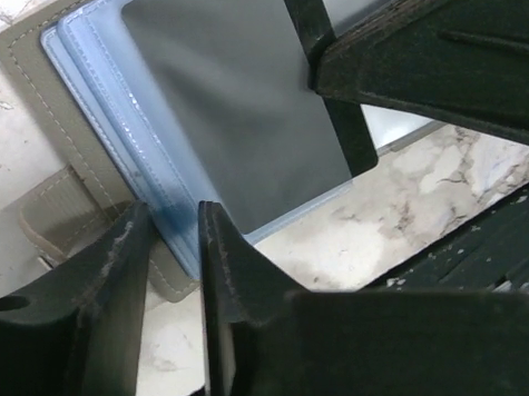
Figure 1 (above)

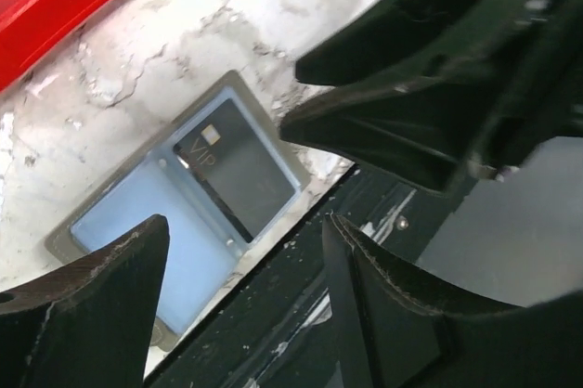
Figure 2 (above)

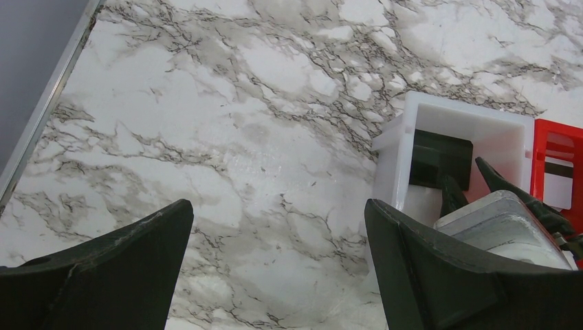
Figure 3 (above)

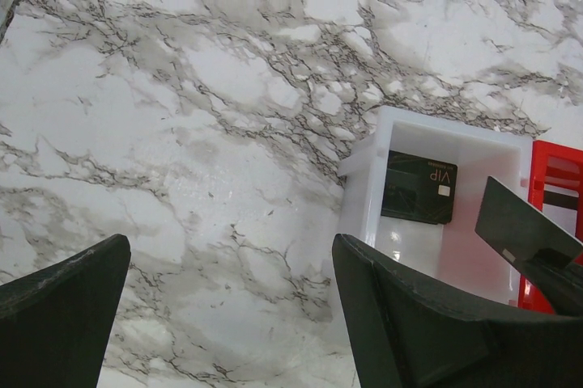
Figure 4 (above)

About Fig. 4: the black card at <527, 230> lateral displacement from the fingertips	15.9 cm to the right
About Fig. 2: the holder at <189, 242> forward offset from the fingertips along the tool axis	4.5 cm
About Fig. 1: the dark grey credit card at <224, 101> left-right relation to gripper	right
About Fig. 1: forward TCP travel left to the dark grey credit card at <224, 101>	2.4 cm
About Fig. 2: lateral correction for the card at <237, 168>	1.2 cm to the left
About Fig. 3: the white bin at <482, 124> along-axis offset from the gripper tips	12.3 cm
